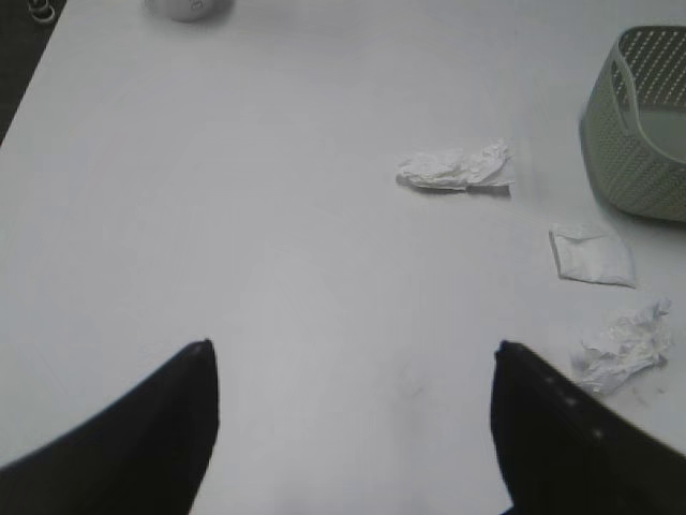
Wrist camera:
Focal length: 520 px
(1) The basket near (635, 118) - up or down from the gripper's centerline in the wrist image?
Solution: up
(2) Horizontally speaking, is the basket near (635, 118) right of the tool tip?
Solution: yes
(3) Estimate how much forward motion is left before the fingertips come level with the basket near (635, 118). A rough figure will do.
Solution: about 31 cm
